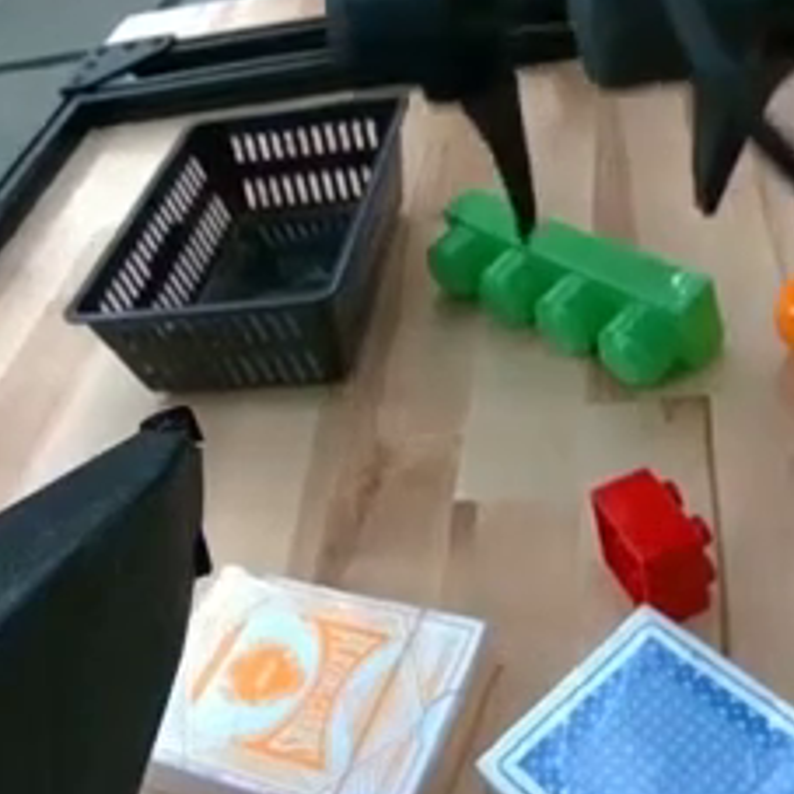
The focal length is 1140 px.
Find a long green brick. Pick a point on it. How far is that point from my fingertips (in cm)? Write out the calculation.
Where the fingertips would meet: pixel (525, 460), depth ≈ 11.0 cm
Long green brick: pixel (613, 302), depth ≈ 41.3 cm
Ahead = object depth - fingertip depth = 41.3 - 11.0 = 30.3 cm
Right of the fingertips ≈ 6.0 cm
Down from the fingertips ≈ -0.4 cm
Total distance = √(ahead² + right² + down²) = √(30.3² + 6.0² + (-0.4)²) = 30.9 cm
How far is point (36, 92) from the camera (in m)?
3.186
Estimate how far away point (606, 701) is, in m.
0.290
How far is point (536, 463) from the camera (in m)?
0.391
